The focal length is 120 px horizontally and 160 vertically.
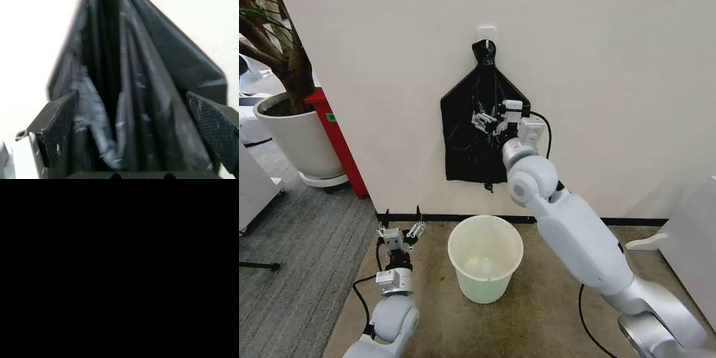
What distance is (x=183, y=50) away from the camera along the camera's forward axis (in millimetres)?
144

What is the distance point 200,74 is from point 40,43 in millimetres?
277

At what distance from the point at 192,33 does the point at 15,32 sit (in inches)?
12.80

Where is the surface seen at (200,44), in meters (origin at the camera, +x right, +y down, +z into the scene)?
(0.119, -0.049, 0.173)

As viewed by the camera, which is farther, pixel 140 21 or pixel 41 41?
pixel 41 41

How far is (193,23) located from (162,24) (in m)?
0.059

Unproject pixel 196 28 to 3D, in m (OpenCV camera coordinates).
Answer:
(0.111, -0.065, 0.168)

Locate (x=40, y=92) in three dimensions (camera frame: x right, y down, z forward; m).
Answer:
(-0.175, 0.004, 0.272)

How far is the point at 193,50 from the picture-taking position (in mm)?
141

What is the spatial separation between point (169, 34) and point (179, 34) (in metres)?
0.011

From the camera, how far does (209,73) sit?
14.2 centimetres

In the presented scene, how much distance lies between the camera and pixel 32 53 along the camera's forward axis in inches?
9.79

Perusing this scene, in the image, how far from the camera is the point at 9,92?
0.296 metres

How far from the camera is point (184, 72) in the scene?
0.148 meters

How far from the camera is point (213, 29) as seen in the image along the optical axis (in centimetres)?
16.3

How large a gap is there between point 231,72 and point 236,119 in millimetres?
139

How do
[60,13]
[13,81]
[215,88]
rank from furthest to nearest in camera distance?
[13,81] → [60,13] → [215,88]

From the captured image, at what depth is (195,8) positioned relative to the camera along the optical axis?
6.37 inches

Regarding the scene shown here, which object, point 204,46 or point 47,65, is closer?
point 204,46

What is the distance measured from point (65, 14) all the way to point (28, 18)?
8.1 cm

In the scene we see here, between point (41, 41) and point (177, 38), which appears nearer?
point (177, 38)

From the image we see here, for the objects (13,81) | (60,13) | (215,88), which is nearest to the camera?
(215,88)

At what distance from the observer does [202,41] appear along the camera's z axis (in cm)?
17.1
